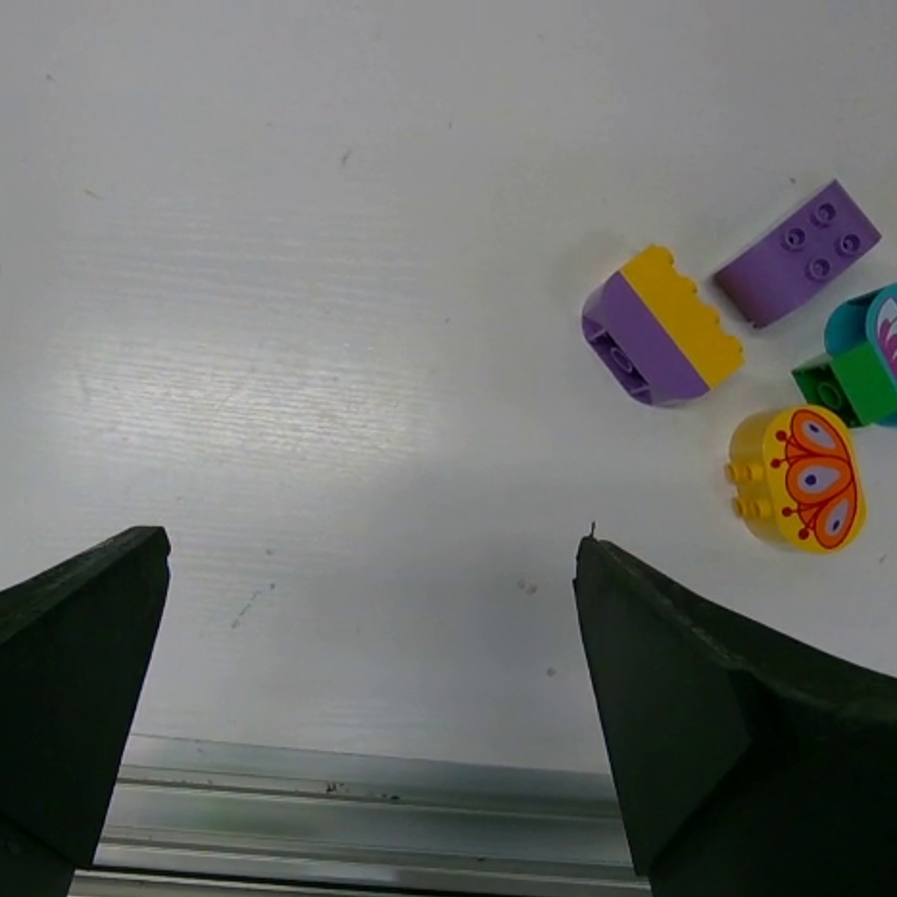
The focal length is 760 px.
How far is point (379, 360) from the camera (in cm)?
34.2
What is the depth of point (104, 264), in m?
0.341
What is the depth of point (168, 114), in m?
0.341
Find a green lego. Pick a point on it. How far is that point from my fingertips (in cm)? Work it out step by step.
Where the fingertips would meet: pixel (366, 550), depth ≈ 14.9 cm
Green lego: pixel (848, 383), depth ≈ 31.2 cm
Ahead = object depth - fingertip depth = 31.2 - 14.9 = 16.3 cm
Right of the fingertips ≈ 19.4 cm
Down from the fingertips ≈ -5.1 cm
Straight-line distance = √(ahead² + right² + down²) = √(16.3² + 19.4² + (-5.1)²) = 25.8 cm
